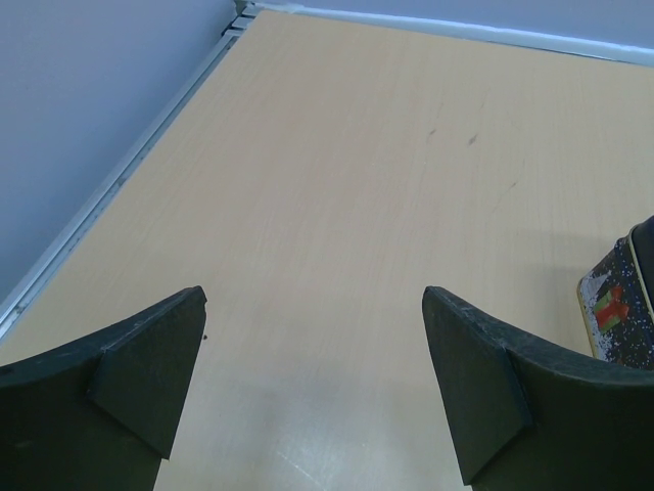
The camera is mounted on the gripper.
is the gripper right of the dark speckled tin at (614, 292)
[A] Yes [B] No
B
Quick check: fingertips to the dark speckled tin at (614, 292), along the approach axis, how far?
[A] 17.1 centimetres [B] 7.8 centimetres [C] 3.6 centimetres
C
